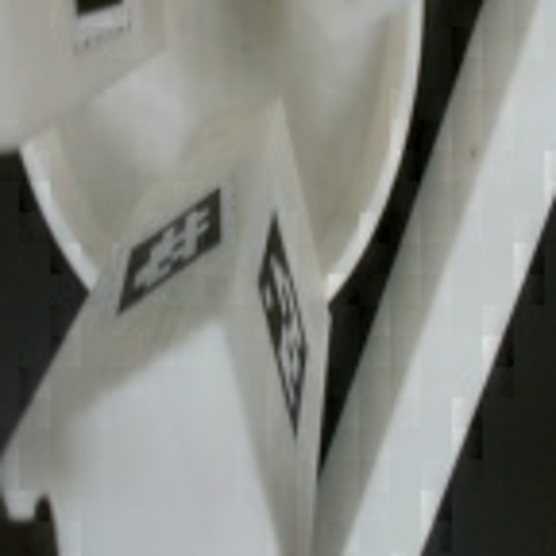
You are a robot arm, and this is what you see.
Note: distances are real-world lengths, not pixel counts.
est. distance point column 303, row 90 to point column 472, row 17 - 5.4 centimetres
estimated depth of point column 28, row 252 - 18.0 centimetres
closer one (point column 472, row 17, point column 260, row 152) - point column 260, row 152
